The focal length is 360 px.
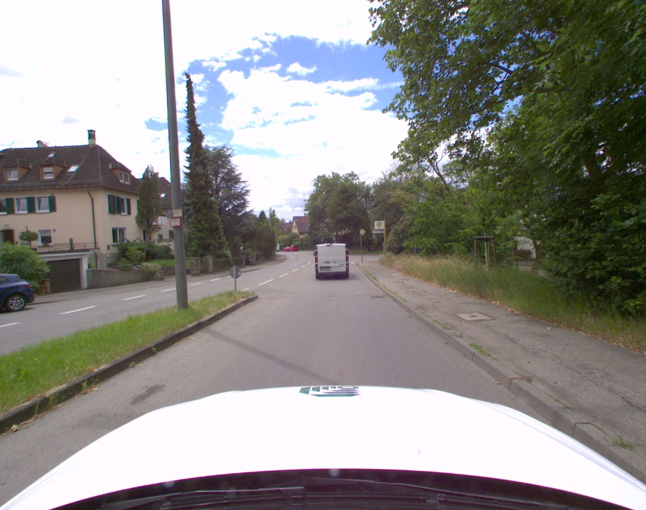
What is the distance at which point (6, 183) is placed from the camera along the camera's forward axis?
102 feet

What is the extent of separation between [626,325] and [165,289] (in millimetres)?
17963

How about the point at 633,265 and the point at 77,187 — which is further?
the point at 77,187

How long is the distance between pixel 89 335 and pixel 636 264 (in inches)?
331

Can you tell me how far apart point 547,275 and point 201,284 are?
16.8 meters

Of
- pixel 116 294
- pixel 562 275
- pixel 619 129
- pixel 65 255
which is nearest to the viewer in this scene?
pixel 619 129

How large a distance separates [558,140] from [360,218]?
50120mm

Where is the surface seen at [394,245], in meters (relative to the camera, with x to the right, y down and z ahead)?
(5.73, -0.77, 28.91)

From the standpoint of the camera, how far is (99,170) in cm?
3176

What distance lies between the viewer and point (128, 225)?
3446 cm

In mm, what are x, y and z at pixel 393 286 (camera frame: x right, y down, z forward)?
(2632, 1151, 13614)

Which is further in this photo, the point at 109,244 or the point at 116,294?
the point at 109,244

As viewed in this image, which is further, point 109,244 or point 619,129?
point 109,244

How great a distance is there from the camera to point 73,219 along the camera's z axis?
30.5m

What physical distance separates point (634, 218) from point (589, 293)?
2.42m

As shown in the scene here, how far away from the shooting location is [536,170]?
6.43 m

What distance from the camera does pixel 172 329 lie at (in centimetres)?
673

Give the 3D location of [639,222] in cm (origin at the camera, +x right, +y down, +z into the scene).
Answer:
(444, -45, 509)

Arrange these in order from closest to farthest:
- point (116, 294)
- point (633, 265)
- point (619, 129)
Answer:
point (633, 265) < point (619, 129) < point (116, 294)

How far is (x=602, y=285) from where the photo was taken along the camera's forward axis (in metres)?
5.67

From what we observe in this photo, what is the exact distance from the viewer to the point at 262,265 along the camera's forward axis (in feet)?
128

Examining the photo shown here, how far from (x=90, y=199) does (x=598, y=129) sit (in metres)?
34.5

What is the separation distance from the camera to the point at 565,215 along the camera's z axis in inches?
278
